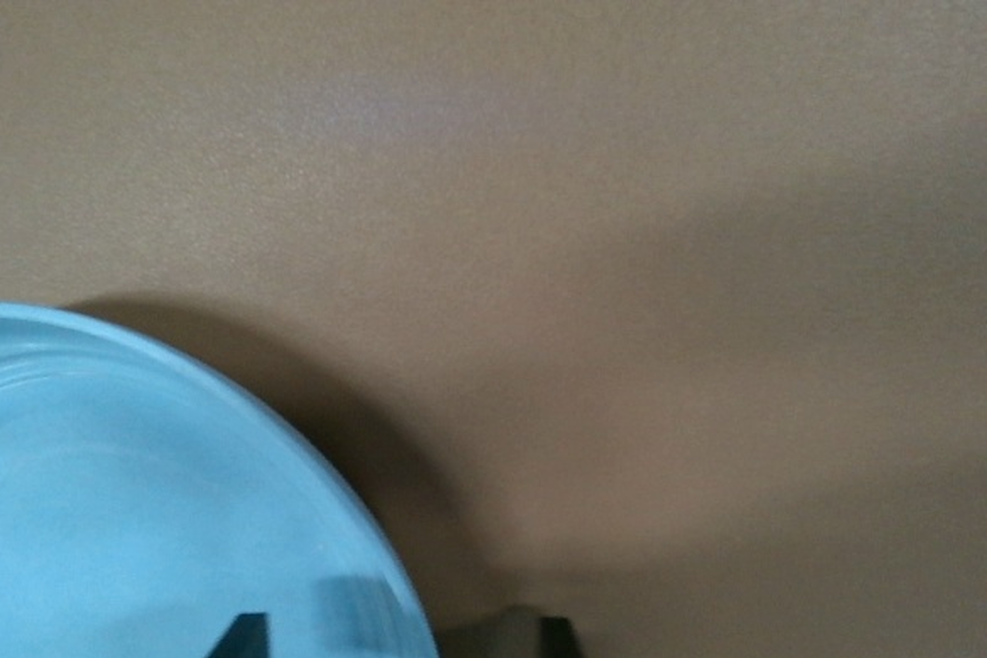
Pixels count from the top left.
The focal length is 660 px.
At what distance from the camera does the light blue plate at (107, 560) appear? Tell me briefly.
Answer: About 7.0 inches from the camera.
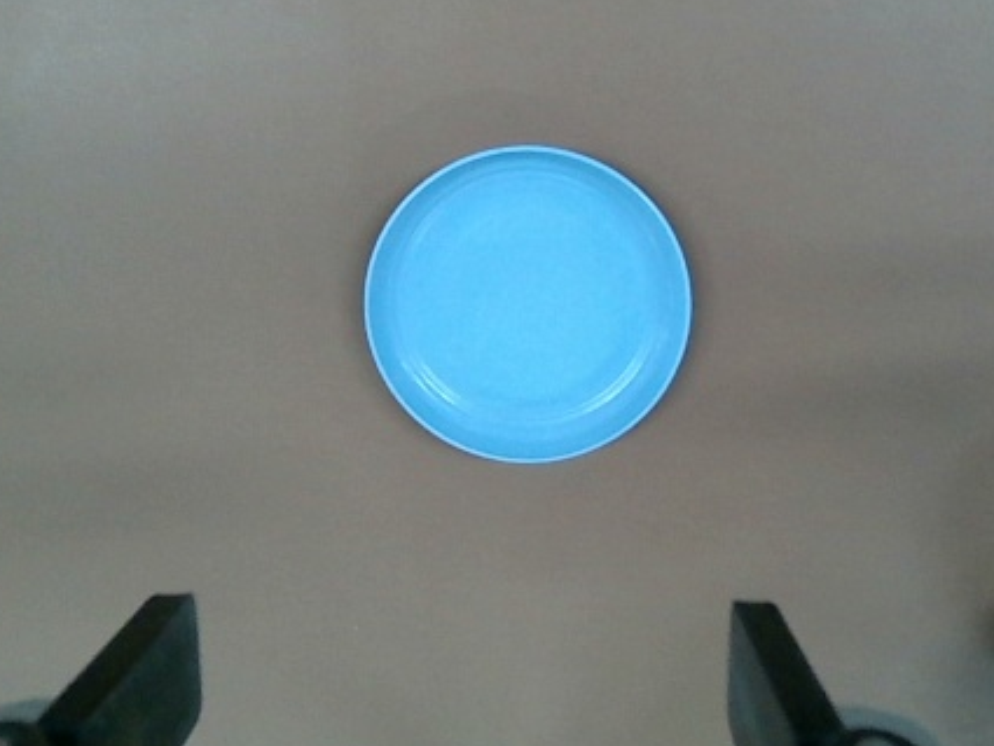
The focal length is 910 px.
At what distance from the camera does the blue dish at (527, 307) appear? Tell me briefly.
Answer: About 22.4 inches from the camera.
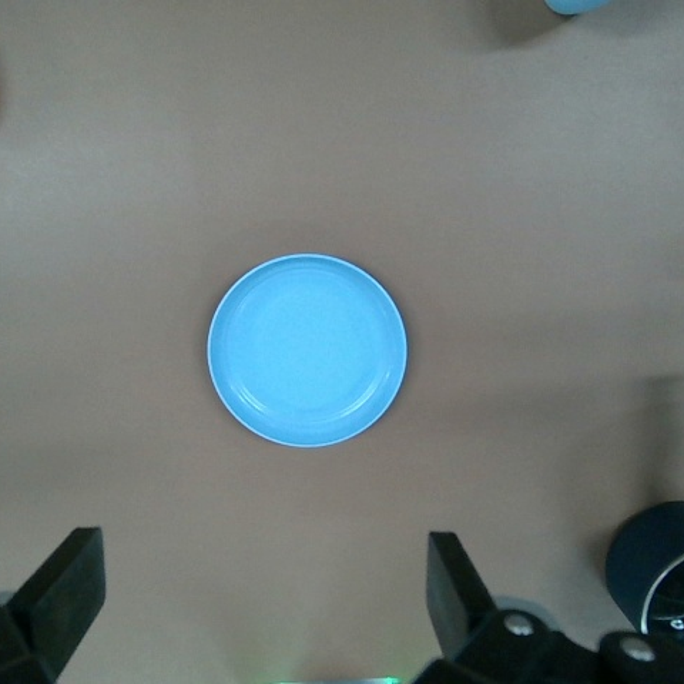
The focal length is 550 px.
At what distance from the camera does the blue plate at (307, 349) appear? Tell me briefly.
Answer: About 22.4 inches from the camera.
